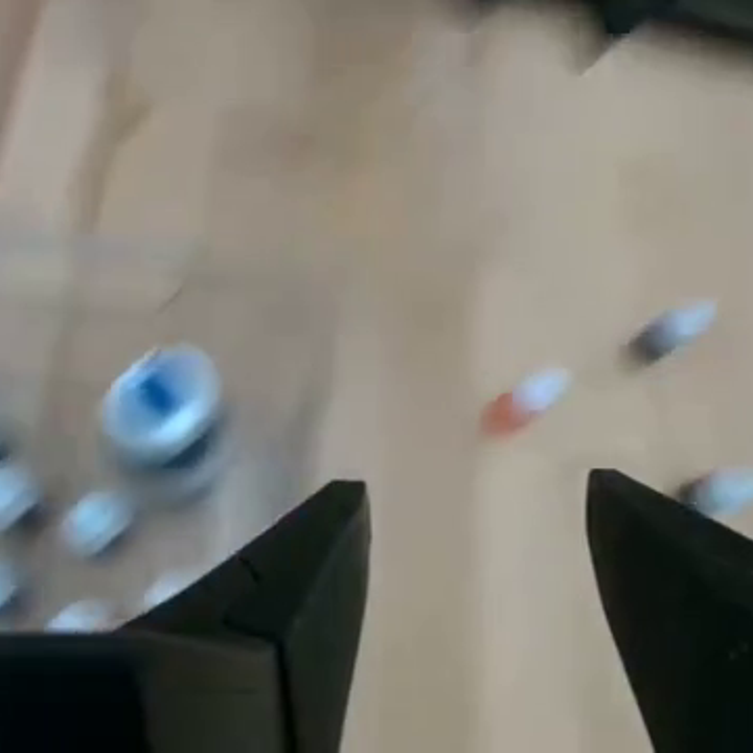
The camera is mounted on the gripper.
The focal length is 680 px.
How far are you from the tray near column 266, row 373? Measure from the fingertips.
20.9 cm.
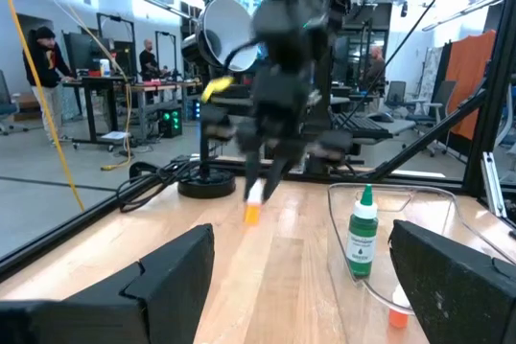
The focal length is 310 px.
How far are you from the tiny orange bottle near column 252, row 205? Measure from the fingertips.
24.3 cm.
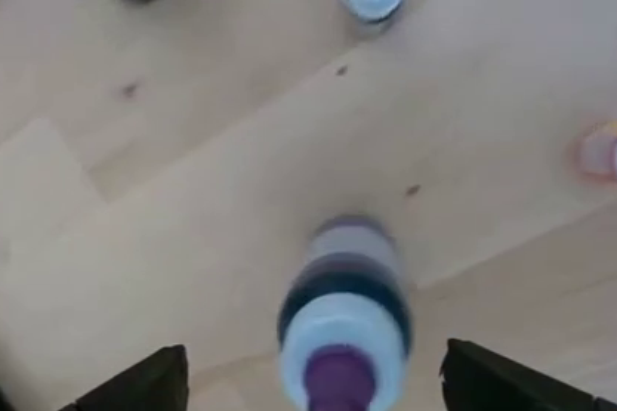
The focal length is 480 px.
How far are you from the upright purple-capped bottle near column 341, row 348? Measure from the fingertips.
1.0 cm.
